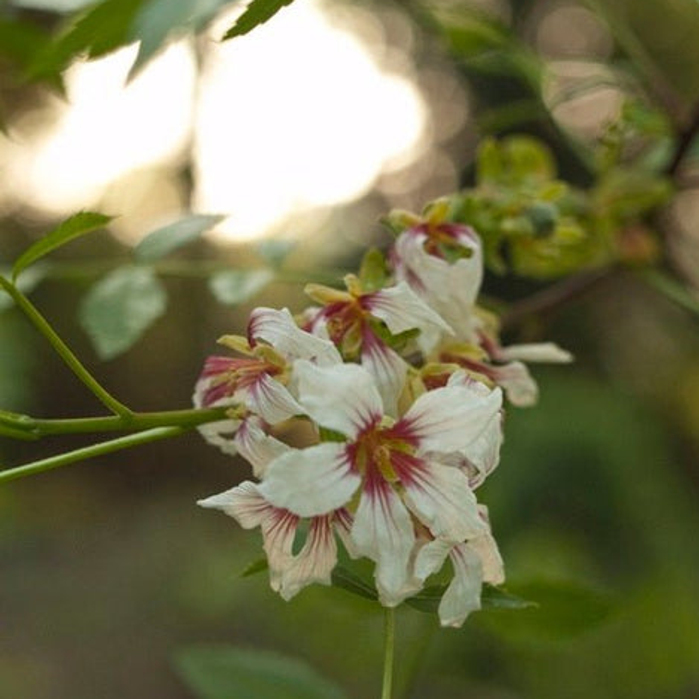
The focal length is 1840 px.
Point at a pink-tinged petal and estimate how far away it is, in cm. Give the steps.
Location: (385, 541)
Edge pixels: (373, 480), (398, 602)
Span in the image = √((398 - 373)² + (602 - 480)²) = 125 px
Actual span ≈ 2.1 cm
Depth = focal length · actual span / span in the image = 1840 · 2.1 / 125 = 30.9 cm
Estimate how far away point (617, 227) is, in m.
0.44
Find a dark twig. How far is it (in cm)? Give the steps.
Location: (552, 297)
Edge pixels: (501, 322), (613, 267)
Span in the image = √((613 - 501)² + (322 - 267)²) = 125 px
Actual span ≈ 3.0 cm
Depth = focal length · actual span / span in the image = 1840 · 3.0 / 125 = 44.2 cm
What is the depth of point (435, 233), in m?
0.36
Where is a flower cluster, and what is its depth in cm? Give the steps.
Location: (376, 422)
Edge pixels: (328, 580), (435, 207)
Span in the image = √((435 - 328)² + (580 - 207)²) = 388 px
Actual span ≈ 6.6 cm
Depth = focal length · actual span / span in the image = 1840 · 6.6 / 388 = 31.3 cm
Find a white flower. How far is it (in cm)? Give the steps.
Location: (388, 467)
Edge pixels: (277, 458), (471, 491)
Span in the image = √((471 - 277)² + (491 - 458)²) = 197 px
Actual span ≈ 3.3 cm
Depth = focal length · actual span / span in the image = 1840 · 3.3 / 197 = 30.8 cm
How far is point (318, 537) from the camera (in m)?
0.32
